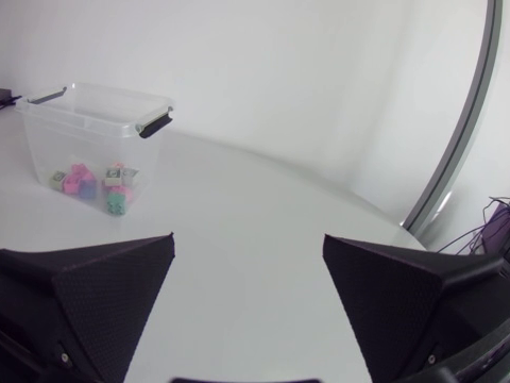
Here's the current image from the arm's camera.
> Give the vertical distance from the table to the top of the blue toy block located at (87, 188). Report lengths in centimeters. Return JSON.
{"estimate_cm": 5.6}
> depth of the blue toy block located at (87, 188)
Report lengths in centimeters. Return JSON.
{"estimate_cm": 34.2}
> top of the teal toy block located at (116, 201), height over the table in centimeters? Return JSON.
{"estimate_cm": 4.9}
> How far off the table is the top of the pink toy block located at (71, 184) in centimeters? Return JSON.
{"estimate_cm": 5.3}
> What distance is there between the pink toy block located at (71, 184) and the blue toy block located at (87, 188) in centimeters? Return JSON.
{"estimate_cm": 4.4}
